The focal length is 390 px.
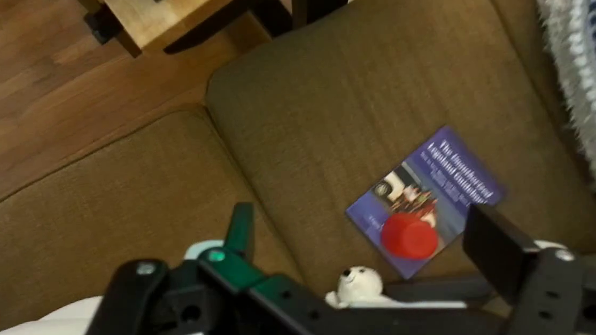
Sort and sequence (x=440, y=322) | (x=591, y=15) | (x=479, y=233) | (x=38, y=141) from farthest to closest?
(x=38, y=141)
(x=591, y=15)
(x=479, y=233)
(x=440, y=322)

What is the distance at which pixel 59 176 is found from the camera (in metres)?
0.68

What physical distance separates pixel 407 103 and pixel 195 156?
0.38 meters

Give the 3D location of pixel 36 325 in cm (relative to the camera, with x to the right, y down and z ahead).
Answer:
(-33.3, 20.1, 48.2)

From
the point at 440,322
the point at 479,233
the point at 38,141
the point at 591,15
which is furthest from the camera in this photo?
the point at 38,141

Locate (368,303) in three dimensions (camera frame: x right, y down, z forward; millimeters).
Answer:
(108, 211, 607)

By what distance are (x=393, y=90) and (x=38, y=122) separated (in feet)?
3.66

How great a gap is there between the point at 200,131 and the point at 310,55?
237mm

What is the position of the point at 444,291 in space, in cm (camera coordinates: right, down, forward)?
(23.8, 20.3, 64.3)

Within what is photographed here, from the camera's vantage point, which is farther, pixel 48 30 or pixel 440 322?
pixel 48 30

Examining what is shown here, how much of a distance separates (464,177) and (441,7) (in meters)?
0.30

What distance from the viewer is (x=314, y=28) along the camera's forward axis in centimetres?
70.5

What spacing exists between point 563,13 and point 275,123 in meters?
0.50

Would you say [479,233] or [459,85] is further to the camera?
[459,85]

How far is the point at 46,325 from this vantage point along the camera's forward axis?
474 millimetres

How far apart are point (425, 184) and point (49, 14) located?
1279mm

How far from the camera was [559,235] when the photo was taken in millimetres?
679

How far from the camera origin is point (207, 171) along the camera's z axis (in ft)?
2.23

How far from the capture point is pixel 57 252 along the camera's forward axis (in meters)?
0.66

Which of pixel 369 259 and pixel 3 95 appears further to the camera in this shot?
pixel 3 95

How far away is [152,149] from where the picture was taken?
0.68 meters

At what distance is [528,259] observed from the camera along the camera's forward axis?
0.12 m

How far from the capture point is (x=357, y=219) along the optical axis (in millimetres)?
666
